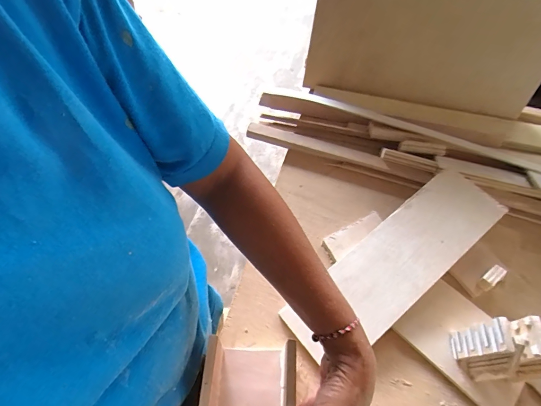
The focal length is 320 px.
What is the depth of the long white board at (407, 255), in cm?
42.2
